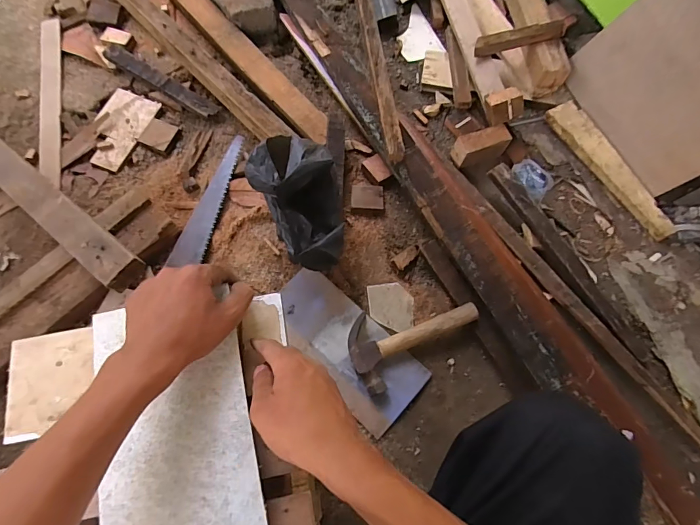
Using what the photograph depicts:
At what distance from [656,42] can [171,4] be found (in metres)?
0.992

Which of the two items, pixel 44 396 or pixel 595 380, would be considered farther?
pixel 595 380

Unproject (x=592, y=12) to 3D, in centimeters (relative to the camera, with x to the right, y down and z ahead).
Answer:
(50.8, -52.4, 84.5)

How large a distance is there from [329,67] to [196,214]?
0.389m

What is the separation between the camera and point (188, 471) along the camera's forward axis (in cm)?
34.4

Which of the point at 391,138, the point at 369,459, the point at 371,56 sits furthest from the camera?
the point at 371,56

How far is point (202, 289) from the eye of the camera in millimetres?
358

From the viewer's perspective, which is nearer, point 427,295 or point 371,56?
point 427,295

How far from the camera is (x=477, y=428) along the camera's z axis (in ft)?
1.289

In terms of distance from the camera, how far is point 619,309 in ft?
2.322

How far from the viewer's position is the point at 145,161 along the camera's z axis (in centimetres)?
81.7

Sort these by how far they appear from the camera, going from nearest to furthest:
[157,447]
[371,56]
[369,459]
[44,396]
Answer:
[369,459], [157,447], [44,396], [371,56]

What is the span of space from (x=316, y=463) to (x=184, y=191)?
2.077 ft

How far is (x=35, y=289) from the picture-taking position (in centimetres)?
66.5

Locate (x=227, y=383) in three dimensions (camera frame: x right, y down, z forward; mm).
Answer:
(-113, 111, 371)

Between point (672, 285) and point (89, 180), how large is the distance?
3.604 ft

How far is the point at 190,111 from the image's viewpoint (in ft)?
2.814

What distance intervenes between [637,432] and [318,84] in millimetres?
866

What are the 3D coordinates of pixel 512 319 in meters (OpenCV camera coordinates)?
(0.257, 0.091, 0.638)

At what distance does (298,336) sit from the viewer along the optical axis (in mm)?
674

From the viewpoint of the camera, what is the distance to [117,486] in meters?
0.338

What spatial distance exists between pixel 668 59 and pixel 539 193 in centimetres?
30.6

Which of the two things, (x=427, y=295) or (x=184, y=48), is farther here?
(x=184, y=48)
